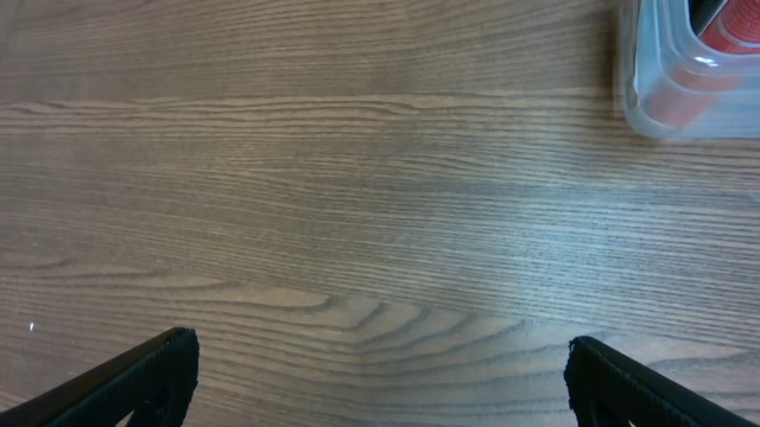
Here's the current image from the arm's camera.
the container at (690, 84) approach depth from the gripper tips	11.7 centimeters.
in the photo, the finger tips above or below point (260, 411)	Above.
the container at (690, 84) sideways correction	14.5 centimeters to the right.
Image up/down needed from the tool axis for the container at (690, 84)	Up.
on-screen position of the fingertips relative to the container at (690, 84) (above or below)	Below.
